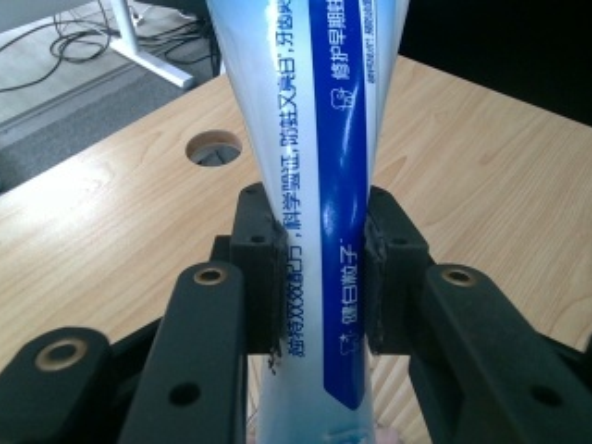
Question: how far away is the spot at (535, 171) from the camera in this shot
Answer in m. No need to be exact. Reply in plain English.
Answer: The spot at (535, 171) appears at a camera distance of 0.33m.

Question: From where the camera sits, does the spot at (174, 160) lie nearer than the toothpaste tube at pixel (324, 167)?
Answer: No

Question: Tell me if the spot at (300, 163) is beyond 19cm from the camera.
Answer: No

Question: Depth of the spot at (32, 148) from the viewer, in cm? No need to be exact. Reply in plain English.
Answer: Measured from the camera, the spot at (32, 148) is 124cm away.

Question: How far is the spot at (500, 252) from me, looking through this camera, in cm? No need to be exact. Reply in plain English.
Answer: The spot at (500, 252) lies at roughly 28cm from the camera.

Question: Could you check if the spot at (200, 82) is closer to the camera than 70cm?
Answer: No

